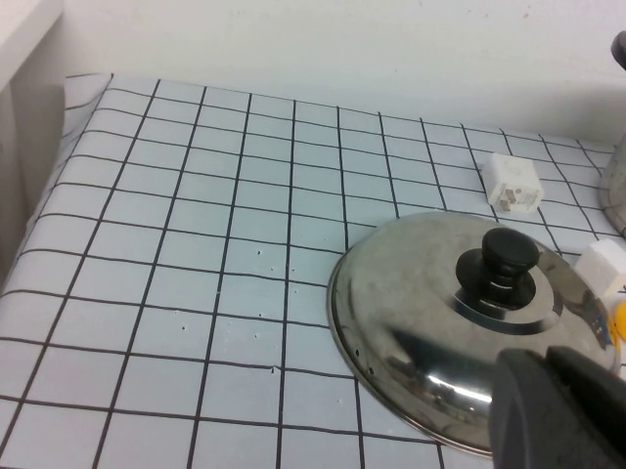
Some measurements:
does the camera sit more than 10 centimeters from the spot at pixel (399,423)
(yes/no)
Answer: yes
